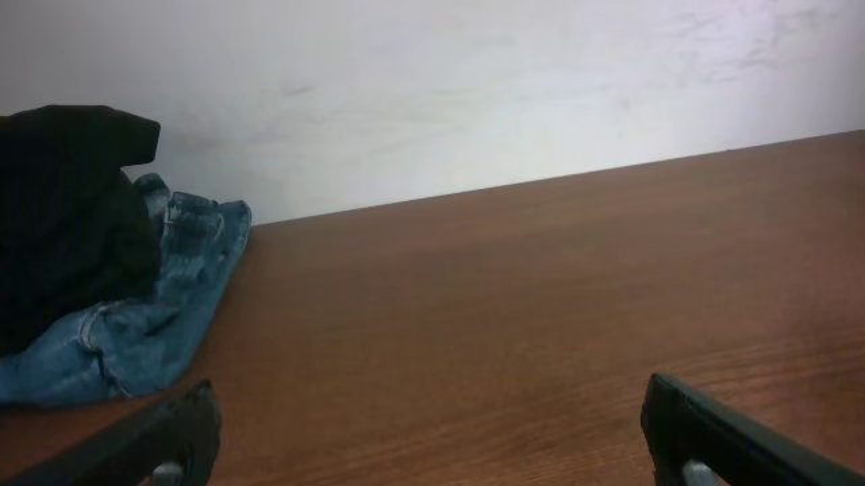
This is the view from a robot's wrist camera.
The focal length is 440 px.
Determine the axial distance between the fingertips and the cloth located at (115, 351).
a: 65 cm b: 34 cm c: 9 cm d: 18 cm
d: 18 cm
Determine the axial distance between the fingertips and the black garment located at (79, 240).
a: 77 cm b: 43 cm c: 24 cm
c: 24 cm
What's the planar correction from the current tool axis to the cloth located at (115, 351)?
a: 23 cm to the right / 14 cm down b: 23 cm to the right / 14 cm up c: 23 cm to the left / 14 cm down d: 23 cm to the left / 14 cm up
c: 23 cm to the left / 14 cm down
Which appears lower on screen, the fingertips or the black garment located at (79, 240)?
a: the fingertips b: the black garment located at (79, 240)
a: the fingertips
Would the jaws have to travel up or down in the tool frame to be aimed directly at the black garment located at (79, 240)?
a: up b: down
b: down
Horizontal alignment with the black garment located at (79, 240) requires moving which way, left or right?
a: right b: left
b: left
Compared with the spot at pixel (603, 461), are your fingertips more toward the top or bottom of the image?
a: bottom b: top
b: top
